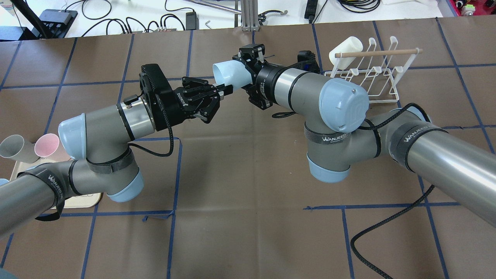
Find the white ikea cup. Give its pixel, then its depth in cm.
(350, 44), 81.7 cm
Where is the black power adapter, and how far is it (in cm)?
(192, 21), 120.2 cm
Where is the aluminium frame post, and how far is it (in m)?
(249, 8), 0.971 m
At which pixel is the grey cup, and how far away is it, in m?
(14, 147), 0.859 m
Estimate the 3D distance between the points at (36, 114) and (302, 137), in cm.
94.6
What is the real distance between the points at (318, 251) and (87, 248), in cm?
64.8
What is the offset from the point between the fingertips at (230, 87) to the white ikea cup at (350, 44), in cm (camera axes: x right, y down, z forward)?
34.9, -17.2, 21.3
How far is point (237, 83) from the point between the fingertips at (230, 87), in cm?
2.0
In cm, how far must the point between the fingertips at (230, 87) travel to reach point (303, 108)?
21.7
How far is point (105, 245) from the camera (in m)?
0.767
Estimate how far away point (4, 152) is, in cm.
83.9
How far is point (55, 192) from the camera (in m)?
0.497
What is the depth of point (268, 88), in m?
0.509
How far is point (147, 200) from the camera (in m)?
0.815
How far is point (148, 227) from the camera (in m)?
0.780
